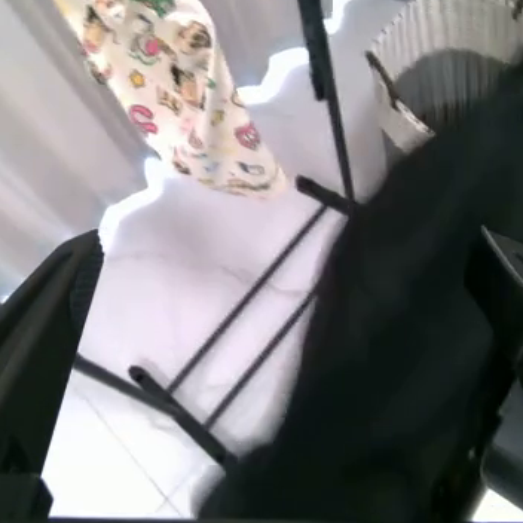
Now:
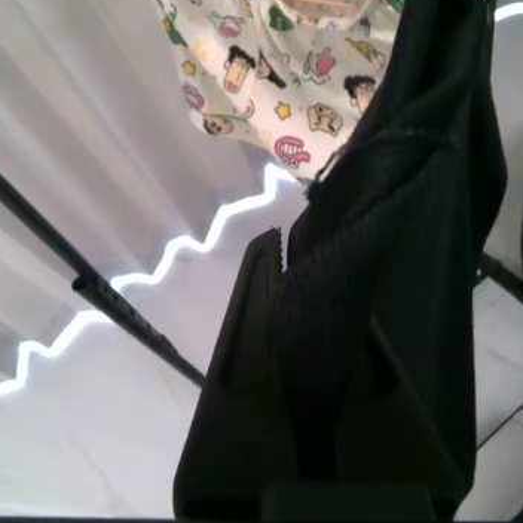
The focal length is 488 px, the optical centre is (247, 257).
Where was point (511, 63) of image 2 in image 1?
[357, 33]
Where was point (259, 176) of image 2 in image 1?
[141, 172]
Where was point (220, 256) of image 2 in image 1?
[116, 259]
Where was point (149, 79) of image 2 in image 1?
out of view
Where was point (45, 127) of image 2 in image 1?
out of view
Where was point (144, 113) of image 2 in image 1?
[2, 122]
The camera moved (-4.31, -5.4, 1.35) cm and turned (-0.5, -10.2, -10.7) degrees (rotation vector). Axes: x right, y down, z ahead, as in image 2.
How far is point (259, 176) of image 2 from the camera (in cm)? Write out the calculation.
In image 1: (141, 172)
Lens distortion: small
Without the rotation = (141, 172) rotated by (0.5, 10.2, 10.7) degrees = (246, 159)
Shift in y = 159 - 176 = -17 px
Pixels from centre = 159 - 257 = -98 px
Depth = (focal length × move down - pixels from centre × move ahead) / shift = (488 × (-5.4) - (-98) × 1.35) / (-17) = (-2635.2 - (-132.3)) / (-17) = -2502.9 / (-17) = 147.2 cm
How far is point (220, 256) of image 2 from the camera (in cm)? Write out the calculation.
In image 1: (116, 259)
Lens distortion: small
Without the rotation = (116, 259) rotated by (0.5, 10.2, 10.7) degrees = (208, 239)
Shift in y = 239 - 256 = -17 px
Pixels from centre = 239 - 257 = -18 px
Depth = (focal length × move down - pixels from centre × move ahead) / shift = (488 × (-5.4) - (-18) × 1.35) / (-17) = (-2635.2 - (-24.3)) / (-17) = -2610.9 / (-17) = 153.6 cm
